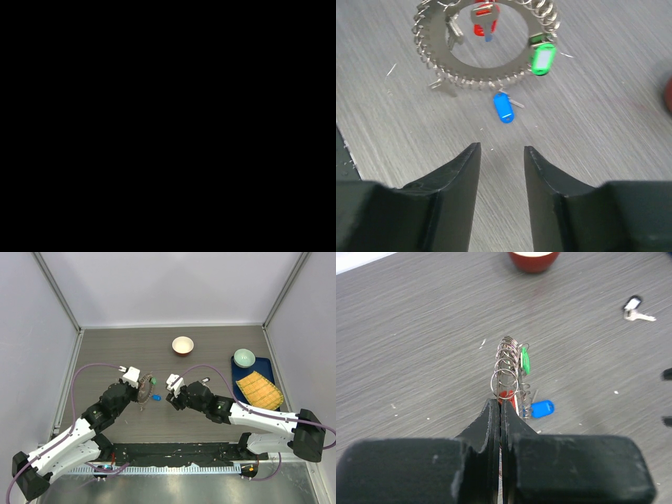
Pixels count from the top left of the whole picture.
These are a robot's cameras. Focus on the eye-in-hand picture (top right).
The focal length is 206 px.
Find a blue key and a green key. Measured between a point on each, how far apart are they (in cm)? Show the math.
Blue key: at (504, 108), depth ≈ 30.2 cm
Green key: at (541, 59), depth ≈ 23.5 cm
Difference across the image ≈ 6.8 cm
Depth difference = 30.2 − 23.5 = 6.7 cm
Straight-line distance = √(difference across the image² + depth difference²) = √(6.8² + 6.7²) = 9.5 cm
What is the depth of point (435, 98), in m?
0.313
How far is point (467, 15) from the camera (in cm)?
35.8
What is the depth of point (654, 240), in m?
0.029
